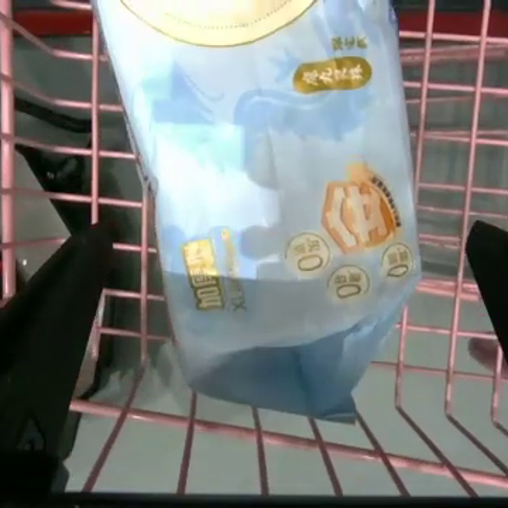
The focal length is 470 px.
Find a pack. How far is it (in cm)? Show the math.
Location: (281, 212)
Endpoints: (155, 218), (414, 191)
Size in the image = √((414 - 155)² + (218 - 191)²) = 260 px
Actual size ≈ 6.9 cm
Distance from the camera = focal length × actual size / size in the image = 470 × 6.9 / 260 = 12.5 cm
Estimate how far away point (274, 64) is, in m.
0.113
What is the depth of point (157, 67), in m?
0.115
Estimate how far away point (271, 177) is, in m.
0.114
